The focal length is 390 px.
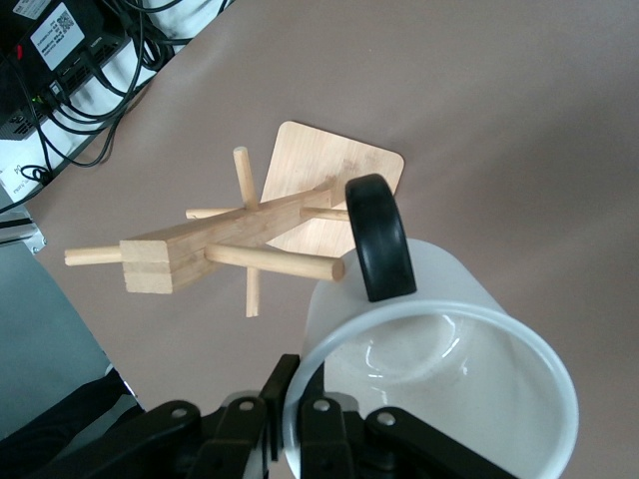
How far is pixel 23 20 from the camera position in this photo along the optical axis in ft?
1.678

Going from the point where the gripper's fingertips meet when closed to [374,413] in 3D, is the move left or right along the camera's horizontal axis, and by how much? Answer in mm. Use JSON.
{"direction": "right", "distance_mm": 26}

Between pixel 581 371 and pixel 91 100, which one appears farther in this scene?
pixel 91 100

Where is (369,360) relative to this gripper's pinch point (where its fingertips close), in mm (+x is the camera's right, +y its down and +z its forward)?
(36, 2, 47)

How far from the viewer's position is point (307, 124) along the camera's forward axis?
0.480 meters

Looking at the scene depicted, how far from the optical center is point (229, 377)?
1.923 feet

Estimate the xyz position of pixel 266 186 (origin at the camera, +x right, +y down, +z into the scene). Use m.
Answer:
(-0.073, -0.074, 0.499)

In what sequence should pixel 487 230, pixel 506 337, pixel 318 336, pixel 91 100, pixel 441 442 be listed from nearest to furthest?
pixel 441 442 → pixel 318 336 → pixel 506 337 → pixel 487 230 → pixel 91 100

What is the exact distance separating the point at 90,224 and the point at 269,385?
1.877 ft

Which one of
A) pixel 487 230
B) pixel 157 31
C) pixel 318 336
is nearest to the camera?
pixel 318 336

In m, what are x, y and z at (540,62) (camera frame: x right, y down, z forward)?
(0.232, -0.193, 0.408)

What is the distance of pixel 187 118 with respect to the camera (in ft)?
1.695

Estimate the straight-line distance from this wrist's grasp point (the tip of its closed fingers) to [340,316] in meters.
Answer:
0.054

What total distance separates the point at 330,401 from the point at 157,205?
0.507m

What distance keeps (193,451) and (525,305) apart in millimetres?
452

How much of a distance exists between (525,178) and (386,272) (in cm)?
38.5

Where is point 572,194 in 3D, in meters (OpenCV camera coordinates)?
(0.277, -0.055, 0.426)

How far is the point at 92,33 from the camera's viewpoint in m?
0.495

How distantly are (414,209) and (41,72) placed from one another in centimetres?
53.0

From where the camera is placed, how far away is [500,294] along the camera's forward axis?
1.528 feet

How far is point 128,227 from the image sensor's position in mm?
574

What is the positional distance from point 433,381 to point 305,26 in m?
0.426

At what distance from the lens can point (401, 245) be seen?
12.2cm

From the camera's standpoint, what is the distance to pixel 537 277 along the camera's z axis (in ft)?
1.482

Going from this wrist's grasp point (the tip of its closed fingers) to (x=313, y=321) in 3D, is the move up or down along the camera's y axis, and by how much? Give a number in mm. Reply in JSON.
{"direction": "up", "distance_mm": 32}

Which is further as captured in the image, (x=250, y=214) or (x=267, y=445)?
(x=250, y=214)
